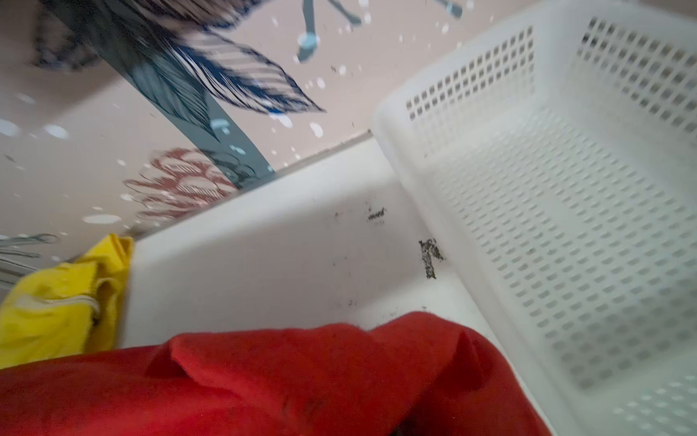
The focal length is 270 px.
**Question:** Need to know how much deeper the spot at <133, 231> is than the spot at <57, 34>.
**Answer:** 26.5 cm

**Question:** How far off is the spot at <200, 70> from whoever took this picture?
**Answer:** 39.3 cm

**Question:** How far away from the viewer does the spot at <52, 346> sit?
**Answer:** 44.5 cm

**Question:** I'd like the distance from the camera to the spot at <494, 83>.
**Answer:** 33.0 cm

**Question:** Tell me if the spot at <86, 434> is farther away than the spot at <37, 41>. (yes/no)
**Answer:** No

**Question:** How long would a straight line from the spot at <133, 231> to the spot at <57, 34> be?
**Answer:** 37.2 cm

**Question:** Please compute the straight-line distance between the spot at <494, 83> and the spot at <86, 434>.
**Answer:** 41.9 cm

